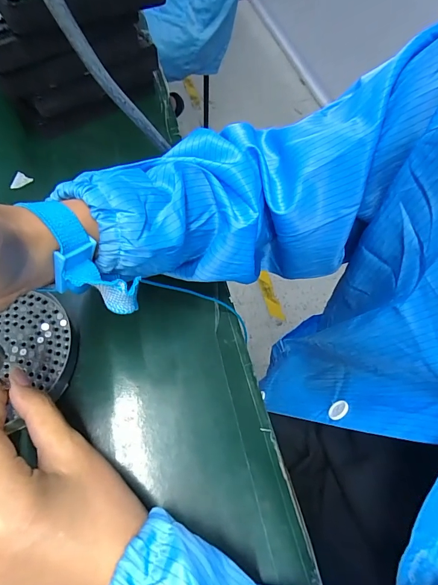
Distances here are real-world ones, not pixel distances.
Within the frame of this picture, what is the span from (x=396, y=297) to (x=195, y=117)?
1.508m

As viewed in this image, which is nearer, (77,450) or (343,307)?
(77,450)

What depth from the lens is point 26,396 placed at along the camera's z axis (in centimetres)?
19.6

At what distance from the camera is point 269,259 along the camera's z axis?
38.3cm

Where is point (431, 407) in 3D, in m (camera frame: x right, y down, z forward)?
(0.146, 0.080, 0.263)

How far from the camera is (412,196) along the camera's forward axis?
25.5cm

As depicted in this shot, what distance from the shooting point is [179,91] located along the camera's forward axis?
1.560 metres

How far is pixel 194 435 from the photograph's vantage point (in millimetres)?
254

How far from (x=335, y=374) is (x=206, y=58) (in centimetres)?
103.2

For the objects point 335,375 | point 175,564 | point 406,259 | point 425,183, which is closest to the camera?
point 175,564

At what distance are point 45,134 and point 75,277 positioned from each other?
275 mm

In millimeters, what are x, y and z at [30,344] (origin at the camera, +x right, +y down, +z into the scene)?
(-146, 40, 259)

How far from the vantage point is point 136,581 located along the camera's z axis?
0.531 feet

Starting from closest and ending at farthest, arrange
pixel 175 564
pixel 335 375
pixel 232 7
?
pixel 175 564, pixel 335 375, pixel 232 7

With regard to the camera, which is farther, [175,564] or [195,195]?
[195,195]

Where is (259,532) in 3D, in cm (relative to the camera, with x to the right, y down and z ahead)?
(2.4, 15.1, 22.9)

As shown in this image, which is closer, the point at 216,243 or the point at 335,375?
the point at 216,243

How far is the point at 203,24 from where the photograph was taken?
915 millimetres

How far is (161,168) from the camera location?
236 millimetres

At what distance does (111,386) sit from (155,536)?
0.374 feet

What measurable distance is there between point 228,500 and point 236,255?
0.538 ft

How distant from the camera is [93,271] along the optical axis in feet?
0.626
